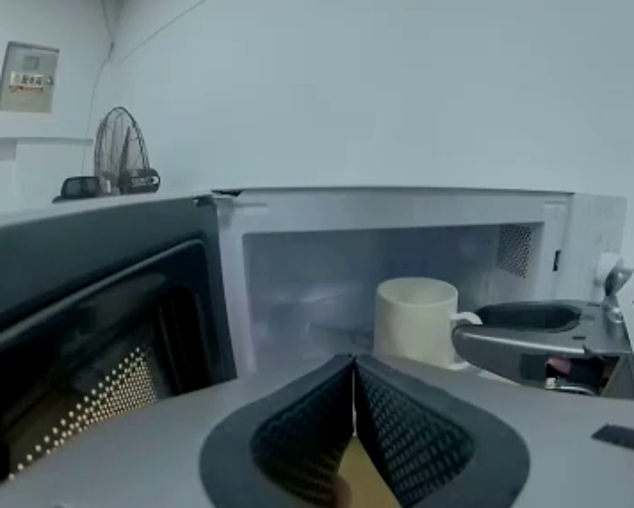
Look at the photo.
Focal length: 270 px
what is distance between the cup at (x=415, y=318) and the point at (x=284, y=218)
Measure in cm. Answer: 13.8
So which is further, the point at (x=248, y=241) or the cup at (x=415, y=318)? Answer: cup at (x=415, y=318)
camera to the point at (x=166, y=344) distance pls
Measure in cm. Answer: 12.8
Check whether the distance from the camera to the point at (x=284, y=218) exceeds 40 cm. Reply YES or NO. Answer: NO.
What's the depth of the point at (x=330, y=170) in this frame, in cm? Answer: 100.0
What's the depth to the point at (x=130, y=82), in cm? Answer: 160.4
